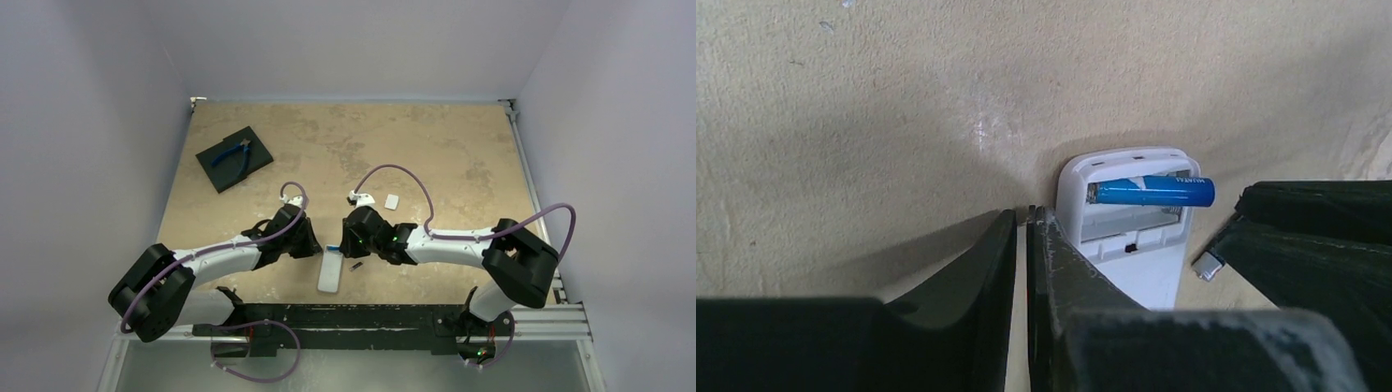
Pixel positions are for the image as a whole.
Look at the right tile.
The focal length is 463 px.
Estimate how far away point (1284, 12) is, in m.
0.19
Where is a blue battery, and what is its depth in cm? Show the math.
Pixel: (1152, 190)
Opposite edges: (1088, 188), (1215, 193)
Apparent span = sqrt((1215 - 1088)^2 + (193 - 188)^2) = 127 px
Physical span ≈ 4.5 cm
Depth = focal length * physical span / apparent span = 463 * 4.5 / 127 = 16.4 cm
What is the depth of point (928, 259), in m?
0.14
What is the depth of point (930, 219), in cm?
13.8
